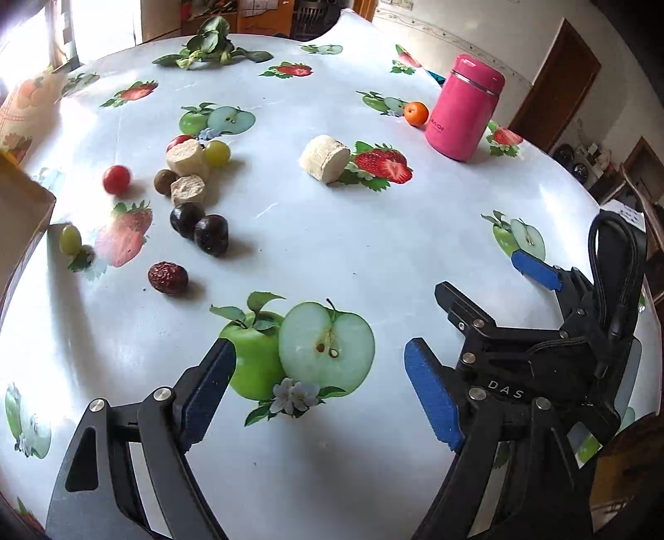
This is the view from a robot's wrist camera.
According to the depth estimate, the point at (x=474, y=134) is 0.229 m from the camera.
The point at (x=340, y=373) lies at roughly 0.136 m from the camera.
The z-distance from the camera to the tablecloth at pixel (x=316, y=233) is 0.185 m.
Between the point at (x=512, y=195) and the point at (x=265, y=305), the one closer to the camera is the point at (x=265, y=305).
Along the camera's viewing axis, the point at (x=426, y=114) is 0.282 m out.
